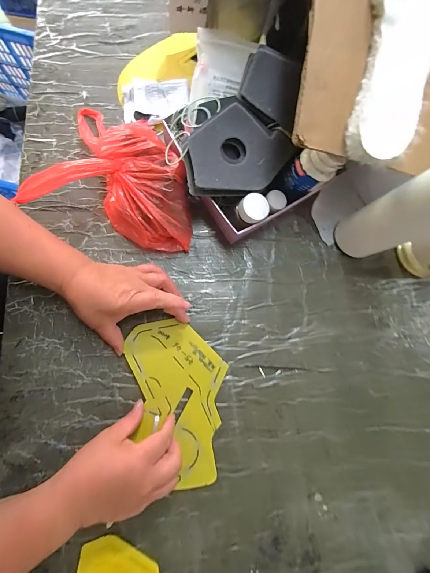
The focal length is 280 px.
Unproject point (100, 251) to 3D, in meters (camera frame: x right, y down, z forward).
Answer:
(-0.171, -0.055, 0.397)

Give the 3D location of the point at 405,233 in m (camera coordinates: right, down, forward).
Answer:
(0.220, -0.067, 0.343)

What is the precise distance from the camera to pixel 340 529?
397 millimetres

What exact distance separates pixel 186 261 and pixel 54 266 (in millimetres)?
175

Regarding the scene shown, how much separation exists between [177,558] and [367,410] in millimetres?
290

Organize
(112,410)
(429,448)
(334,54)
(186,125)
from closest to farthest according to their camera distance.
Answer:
(334,54) < (186,125) < (112,410) < (429,448)

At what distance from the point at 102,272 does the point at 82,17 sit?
478 millimetres

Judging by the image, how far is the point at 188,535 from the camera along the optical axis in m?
0.381

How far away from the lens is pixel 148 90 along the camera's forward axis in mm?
402

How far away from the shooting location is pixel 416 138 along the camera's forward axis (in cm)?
28.3

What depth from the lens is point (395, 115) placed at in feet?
0.889

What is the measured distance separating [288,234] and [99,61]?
1.443ft

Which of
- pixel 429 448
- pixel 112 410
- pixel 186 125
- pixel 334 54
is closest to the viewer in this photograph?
pixel 334 54

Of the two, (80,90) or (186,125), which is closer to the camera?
(186,125)

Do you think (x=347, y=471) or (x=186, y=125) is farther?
(x=347, y=471)

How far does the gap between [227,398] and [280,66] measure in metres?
0.439

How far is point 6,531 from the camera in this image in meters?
0.281

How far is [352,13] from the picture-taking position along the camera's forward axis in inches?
10.07

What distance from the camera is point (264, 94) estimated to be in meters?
0.345

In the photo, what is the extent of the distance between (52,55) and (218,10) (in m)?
0.301

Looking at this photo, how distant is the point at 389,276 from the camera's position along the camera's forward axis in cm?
44.2

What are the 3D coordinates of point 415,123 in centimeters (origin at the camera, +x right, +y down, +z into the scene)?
(20.1, -16.8, 27.8)
